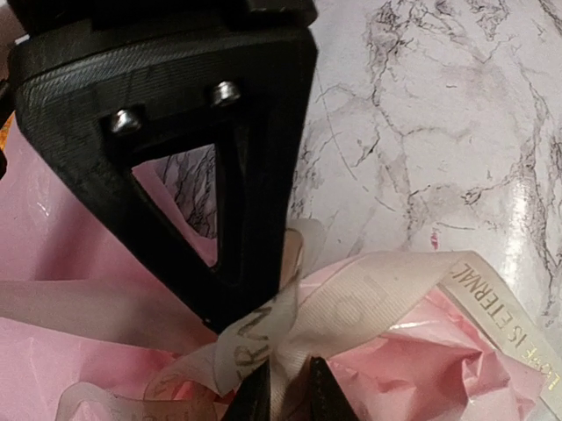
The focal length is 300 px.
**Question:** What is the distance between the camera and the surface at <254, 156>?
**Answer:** I'd estimate 2.6 inches.

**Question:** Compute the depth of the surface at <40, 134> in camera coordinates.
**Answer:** It's 1.5 inches away.

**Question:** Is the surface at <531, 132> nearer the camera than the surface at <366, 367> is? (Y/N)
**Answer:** N.

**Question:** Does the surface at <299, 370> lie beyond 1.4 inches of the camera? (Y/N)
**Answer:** Y.

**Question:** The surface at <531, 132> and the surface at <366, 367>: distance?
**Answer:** Estimated: 7.0 inches.

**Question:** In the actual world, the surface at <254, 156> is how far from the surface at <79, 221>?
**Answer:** I'd say 7.7 inches.

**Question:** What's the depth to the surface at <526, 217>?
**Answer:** About 5.2 inches.

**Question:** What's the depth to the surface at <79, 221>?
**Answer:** Maybe 7.4 inches.

